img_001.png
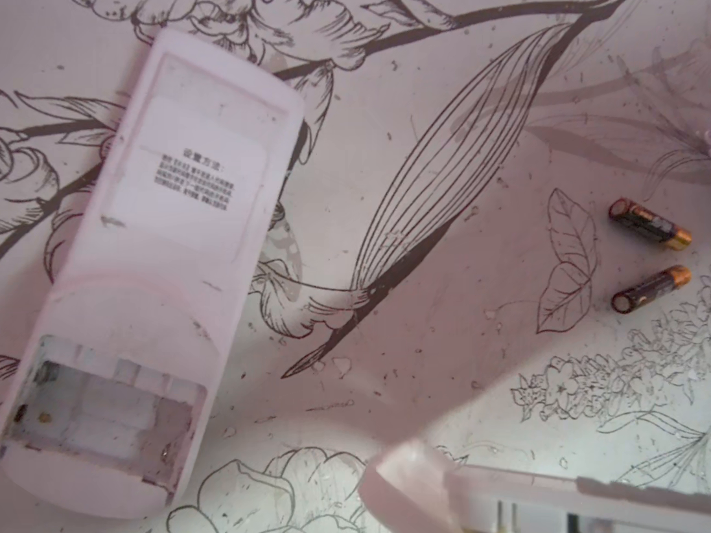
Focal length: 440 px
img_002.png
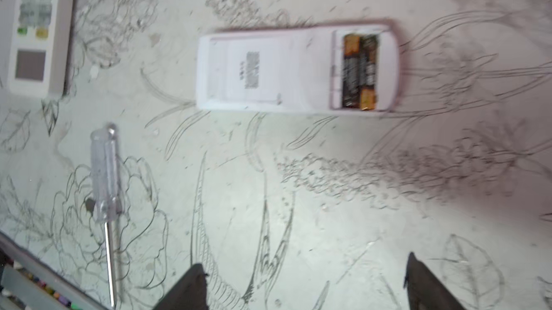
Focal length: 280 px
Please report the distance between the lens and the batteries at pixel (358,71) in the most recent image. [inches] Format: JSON {"value_in": 7.1}
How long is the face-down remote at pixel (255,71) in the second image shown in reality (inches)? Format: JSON {"value_in": 5.7}
